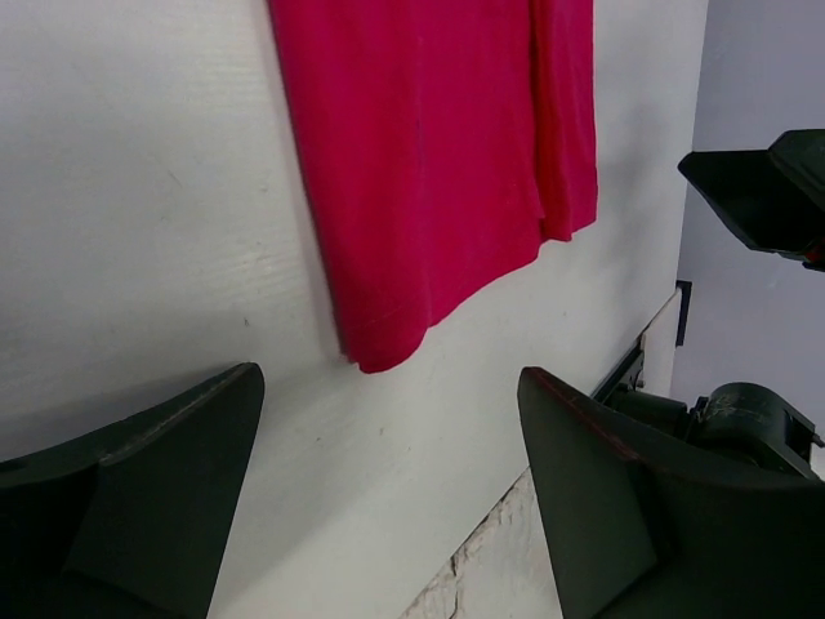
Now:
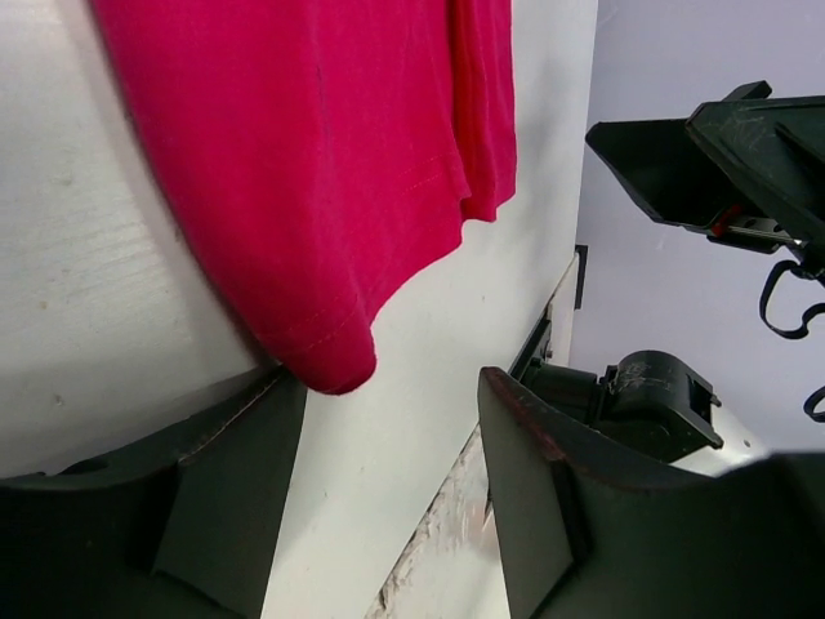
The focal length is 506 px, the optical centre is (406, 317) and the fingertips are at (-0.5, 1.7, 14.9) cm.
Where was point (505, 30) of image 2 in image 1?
[587, 80]
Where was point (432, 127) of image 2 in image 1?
[512, 160]
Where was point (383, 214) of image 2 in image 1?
[466, 228]
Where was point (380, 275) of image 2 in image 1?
[462, 275]
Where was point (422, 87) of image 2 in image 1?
[504, 129]
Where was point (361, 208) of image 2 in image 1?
[448, 222]
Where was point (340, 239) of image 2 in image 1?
[427, 244]
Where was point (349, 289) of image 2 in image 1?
[420, 279]
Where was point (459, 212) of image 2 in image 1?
[537, 231]
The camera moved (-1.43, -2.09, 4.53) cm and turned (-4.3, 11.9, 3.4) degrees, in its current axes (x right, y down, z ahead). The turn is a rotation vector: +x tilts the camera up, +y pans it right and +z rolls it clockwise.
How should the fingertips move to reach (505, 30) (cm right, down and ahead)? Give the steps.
Match in image 1: (587, 80)
Lens distortion: small
Corrected for the turn = (587, 80) rotated by (4.3, -11.9, -3.4) degrees = (465, 38)
Shift in x = 465 - 505 = -40 px
Pixels from centre = 465 - 406 = 59 px
Depth = (focal length * move right - pixels from centre * move ahead) / shift = (506 * (-1.43) - 59 * 4.53) / (-40) = (-723.58 - 267.27) / (-40) = -990.85 / (-40) = 24.8 cm
Right of the camera: about 4.9 cm
Down from the camera: about -14.3 cm
From the fingertips = (right, down, depth) - fingertips = (4.9, -14.3, 24.8) - (-0.5, 1.7, 14.9) = (5.4, -16.0, 9.9) cm
Would closing now pinch that exact spot? no
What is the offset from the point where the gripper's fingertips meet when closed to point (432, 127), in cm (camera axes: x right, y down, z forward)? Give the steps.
Match in image 1: (512, 160)
Lens distortion: small
Corrected for the turn = (512, 160) rotated by (4.3, -11.9, -3.4) degrees = (396, 118)
Shift in x = 396 - 432 = -36 px
Pixels from centre = 396 - 406 = -10 px
Depth = (focal length * move right - pixels from centre * move ahead) / shift = (506 * (-1.43) - (-10) * 4.53) / (-36) = (-723.58 - (-45.3)) / (-36) = -678.28 / (-36) = 18.8 cm
Right of the camera = (x - centre x) * depth / focal length = (432 - 406) * 18.8 / 506 = 1.0 cm
Down from the camera = (y - centre y) * depth / focal length = (127 - 317) * 18.8 / 506 = -7.1 cm
From the fingertips = (right, down, depth) - fingertips = (1.0, -7.1, 18.8) - (-0.5, 1.7, 14.9) = (1.5, -8.8, 3.9) cm
Would closing now pinch that exact spot? no
